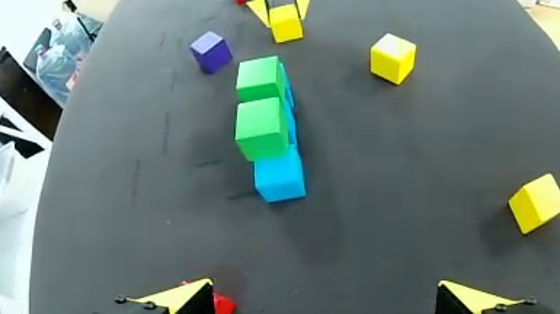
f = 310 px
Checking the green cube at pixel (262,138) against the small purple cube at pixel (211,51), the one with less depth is the green cube.
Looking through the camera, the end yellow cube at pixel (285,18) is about 288mm away.
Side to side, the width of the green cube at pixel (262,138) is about 33mm.
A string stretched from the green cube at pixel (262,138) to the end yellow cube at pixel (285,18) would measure 170mm.
